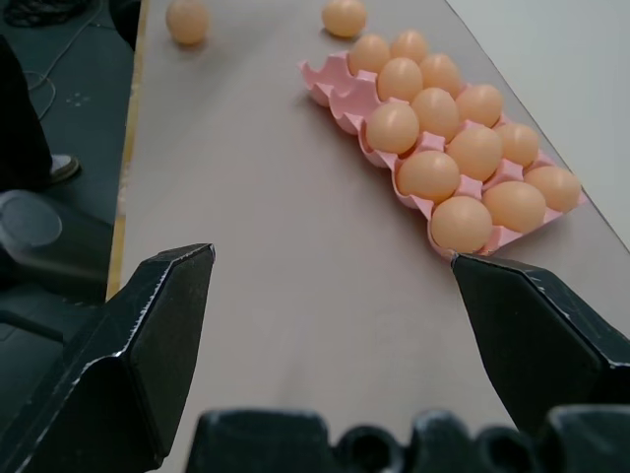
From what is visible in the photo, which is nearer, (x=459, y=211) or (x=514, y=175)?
(x=459, y=211)

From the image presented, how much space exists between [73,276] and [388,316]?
34.0 cm

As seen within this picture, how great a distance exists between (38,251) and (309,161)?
28.5cm

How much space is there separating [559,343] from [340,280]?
193 mm

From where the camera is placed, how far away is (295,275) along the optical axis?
0.25 m

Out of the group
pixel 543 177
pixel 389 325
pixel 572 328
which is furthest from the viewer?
pixel 543 177

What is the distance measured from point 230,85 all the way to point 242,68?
31mm

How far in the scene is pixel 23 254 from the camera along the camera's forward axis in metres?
0.37

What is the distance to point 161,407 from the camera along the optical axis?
65mm

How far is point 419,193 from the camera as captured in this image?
10.56 inches

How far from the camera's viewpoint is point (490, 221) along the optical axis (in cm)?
25.8

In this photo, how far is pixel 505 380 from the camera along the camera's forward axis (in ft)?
0.26

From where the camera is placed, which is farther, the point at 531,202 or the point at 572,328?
the point at 531,202

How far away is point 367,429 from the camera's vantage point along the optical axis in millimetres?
60

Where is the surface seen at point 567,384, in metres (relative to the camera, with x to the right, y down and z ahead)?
(0.042, 0.025, 0.063)

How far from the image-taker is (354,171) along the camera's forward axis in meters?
0.32

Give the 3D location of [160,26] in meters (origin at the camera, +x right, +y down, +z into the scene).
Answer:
(-0.162, -0.228, 0.419)

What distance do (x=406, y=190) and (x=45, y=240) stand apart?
0.35 metres

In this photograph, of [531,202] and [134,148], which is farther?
[134,148]

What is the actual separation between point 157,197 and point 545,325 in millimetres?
269

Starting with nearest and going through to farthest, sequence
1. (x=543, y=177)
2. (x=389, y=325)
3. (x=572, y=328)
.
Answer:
(x=572, y=328) → (x=389, y=325) → (x=543, y=177)

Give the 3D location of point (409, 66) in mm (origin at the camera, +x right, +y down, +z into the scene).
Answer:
(84, -143, 327)

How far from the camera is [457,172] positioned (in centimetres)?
27.0
